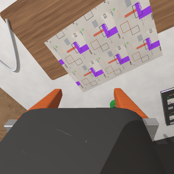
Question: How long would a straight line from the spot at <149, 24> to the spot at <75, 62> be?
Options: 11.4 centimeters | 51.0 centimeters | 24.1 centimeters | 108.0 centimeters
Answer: 24.1 centimeters

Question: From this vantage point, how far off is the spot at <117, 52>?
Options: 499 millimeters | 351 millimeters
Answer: 351 millimeters

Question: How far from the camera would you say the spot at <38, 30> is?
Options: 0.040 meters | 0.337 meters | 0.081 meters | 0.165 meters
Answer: 0.337 meters

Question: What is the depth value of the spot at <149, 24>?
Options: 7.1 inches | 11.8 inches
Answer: 11.8 inches

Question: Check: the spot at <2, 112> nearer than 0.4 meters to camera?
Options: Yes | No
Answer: No

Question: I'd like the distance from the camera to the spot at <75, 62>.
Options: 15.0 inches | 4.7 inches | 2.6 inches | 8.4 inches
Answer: 15.0 inches

